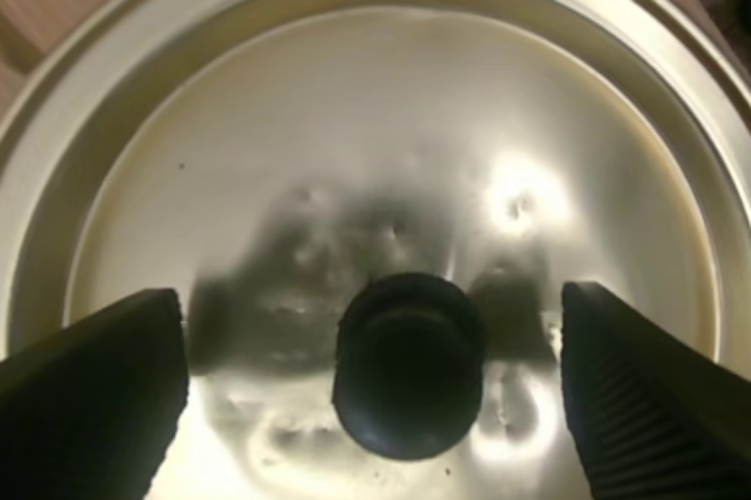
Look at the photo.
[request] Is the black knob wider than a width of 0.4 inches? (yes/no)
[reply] yes
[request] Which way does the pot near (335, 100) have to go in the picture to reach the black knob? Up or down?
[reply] down
